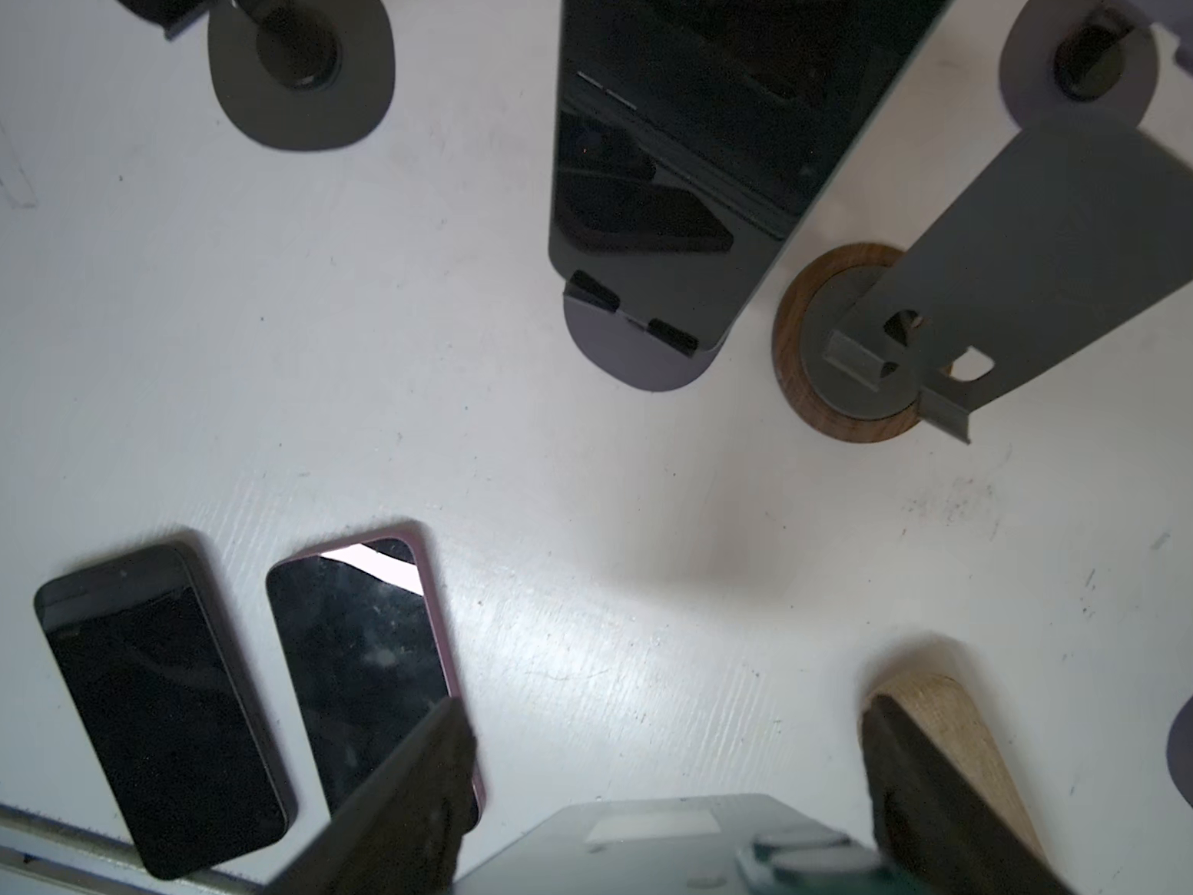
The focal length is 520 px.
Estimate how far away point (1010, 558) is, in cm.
27.7
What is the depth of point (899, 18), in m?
0.094
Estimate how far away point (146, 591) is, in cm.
24.1
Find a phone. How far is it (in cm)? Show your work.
Location: (145, 658)
Endpoints: (107, 562), (229, 858)
Apparent size = sqrt((229 - 107)^2 + (858 - 562)^2) = 320 px
Actual size ≈ 14.4 cm
Distance from the camera = focal length * actual size / apparent size = 520 * 14.4 / 320 = 23.4 cm
